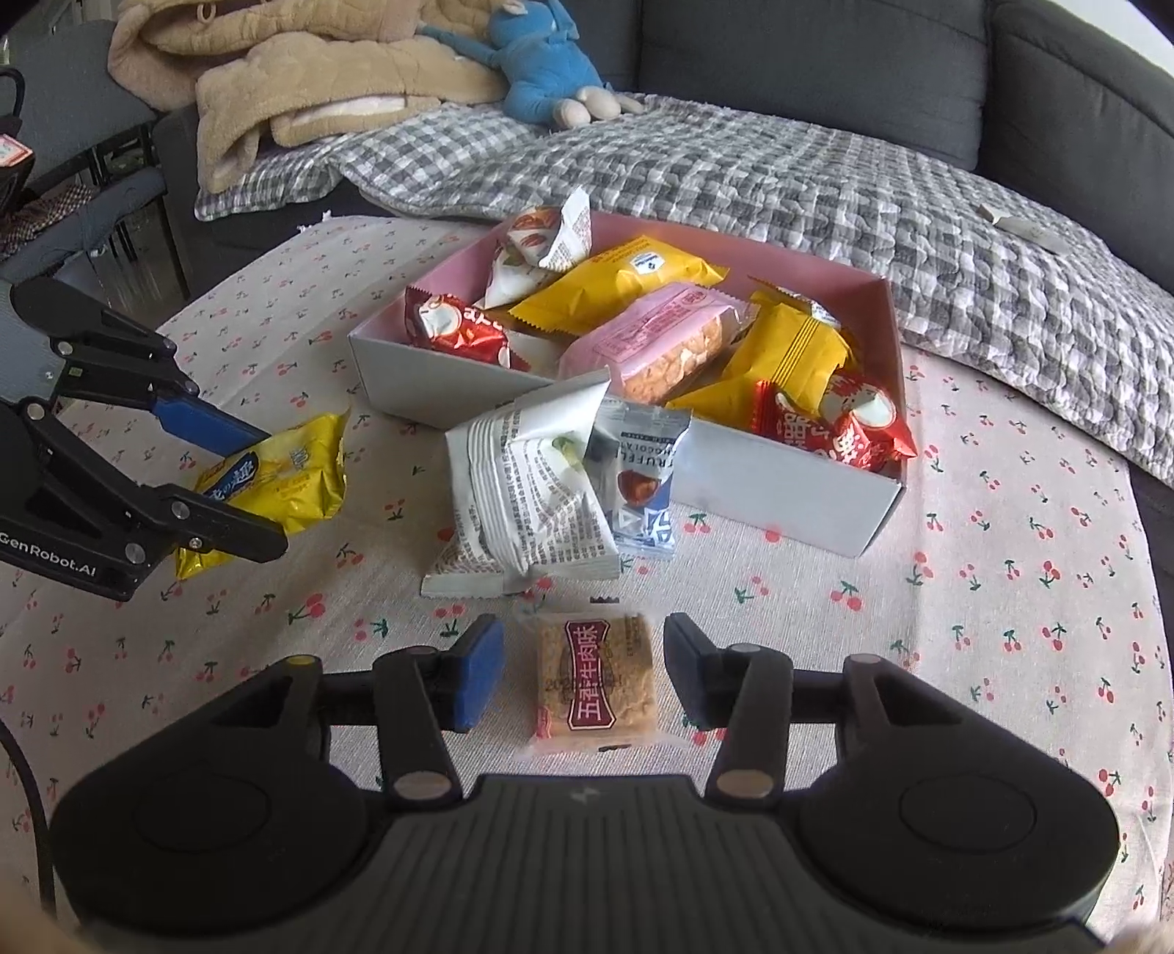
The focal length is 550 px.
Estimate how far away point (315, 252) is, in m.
0.440
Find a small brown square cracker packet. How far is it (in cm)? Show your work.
Location: (596, 690)
Edges: (539, 682), (654, 674)
Size in the image = sqrt((654 - 539)^2 + (682 - 674)^2) = 115 px
Actual size: about 3.0 cm
Distance from the camera = focal length * actual size / size in the image = 550 * 3.0 / 115 = 14.3 cm
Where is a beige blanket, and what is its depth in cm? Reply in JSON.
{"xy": [303, 71], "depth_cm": 51.0}
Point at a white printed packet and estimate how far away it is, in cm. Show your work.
Location: (527, 511)
Edges: (511, 403), (521, 590)
Size in the image = sqrt((521 - 511)^2 + (590 - 403)^2) = 187 px
Actual size: about 6.7 cm
Distance from the camera = focal length * actual size / size in the image = 550 * 6.7 / 187 = 19.7 cm
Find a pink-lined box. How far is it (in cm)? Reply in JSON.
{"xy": [735, 475], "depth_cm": 20.3}
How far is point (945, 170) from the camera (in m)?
0.497
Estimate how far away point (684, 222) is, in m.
0.366
